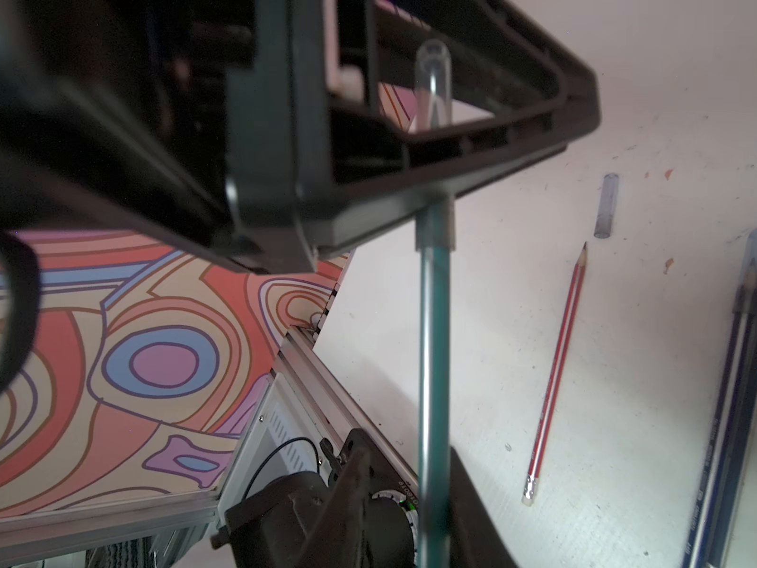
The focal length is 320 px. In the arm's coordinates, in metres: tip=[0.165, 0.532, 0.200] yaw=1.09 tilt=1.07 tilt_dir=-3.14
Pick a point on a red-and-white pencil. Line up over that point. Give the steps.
Red-and-white pencil: at (583, 257)
Where the gripper would land: (573, 450)
Gap right in the picture ~ 0.033 m
Gap up in the picture ~ 0.129 m
Picture right, in the arm's axes = (cos(yaw), sin(yaw)) = (cos(1.09), sin(1.09)) = (0.462, 0.887)
Picture up, in the arm's axes = (-sin(yaw), cos(yaw)) = (-0.887, 0.462)
Move = gap right * picture right + gap up * picture up = 0.033 * (0.462, 0.887) + 0.129 * (-0.887, 0.462) = (-0.099, 0.089) m
Target = tip + move = (0.165, 0.532) + (-0.099, 0.089) = (0.066, 0.621) m
Length of the move = sqrt((-0.099)**2 + 0.089**2) = 0.133 m
Lined up to begin with (within 0.02 m)? 0.133 >= 0.02, so no
